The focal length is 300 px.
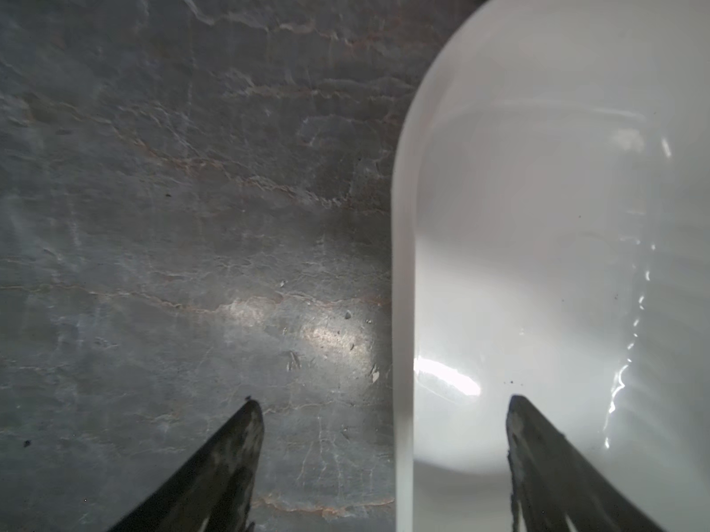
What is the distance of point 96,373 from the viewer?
6.08 inches

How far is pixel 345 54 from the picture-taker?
0.402 feet

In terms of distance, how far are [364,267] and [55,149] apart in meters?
0.13

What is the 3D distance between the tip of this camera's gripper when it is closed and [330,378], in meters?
0.07

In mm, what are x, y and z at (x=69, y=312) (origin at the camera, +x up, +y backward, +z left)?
(-19, -146, 128)

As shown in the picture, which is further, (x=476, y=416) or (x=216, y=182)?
(x=476, y=416)

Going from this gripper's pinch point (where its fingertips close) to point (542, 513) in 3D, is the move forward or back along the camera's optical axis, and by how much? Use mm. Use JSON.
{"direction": "back", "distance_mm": 19}

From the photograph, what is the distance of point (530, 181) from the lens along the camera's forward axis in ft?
0.45

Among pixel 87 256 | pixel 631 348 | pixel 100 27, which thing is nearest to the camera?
pixel 100 27

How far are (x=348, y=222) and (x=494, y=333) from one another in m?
0.10

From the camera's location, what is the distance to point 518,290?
150 mm

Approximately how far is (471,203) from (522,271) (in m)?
0.04

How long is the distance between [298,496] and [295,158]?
6.96 inches

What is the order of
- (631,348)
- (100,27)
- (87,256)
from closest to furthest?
1. (100,27)
2. (87,256)
3. (631,348)

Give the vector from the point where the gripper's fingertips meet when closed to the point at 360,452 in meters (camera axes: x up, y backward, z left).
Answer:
(-0.052, -0.078, 0.005)

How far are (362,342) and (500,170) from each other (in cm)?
10.4

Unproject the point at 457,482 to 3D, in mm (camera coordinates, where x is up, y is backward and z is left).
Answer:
(-123, -179, -63)

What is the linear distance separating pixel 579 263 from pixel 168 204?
202mm

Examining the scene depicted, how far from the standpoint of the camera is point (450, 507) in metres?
0.18

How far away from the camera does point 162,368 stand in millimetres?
155

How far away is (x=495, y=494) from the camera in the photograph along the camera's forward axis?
7.02 inches

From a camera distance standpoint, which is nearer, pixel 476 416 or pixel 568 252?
pixel 568 252

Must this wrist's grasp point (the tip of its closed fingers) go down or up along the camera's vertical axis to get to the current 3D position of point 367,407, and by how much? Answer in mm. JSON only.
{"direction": "down", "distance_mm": 24}

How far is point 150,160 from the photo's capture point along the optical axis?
131 mm

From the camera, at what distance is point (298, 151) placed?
0.13 metres

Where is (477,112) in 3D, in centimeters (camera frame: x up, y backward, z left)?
(6.4, -12.7, -5.5)
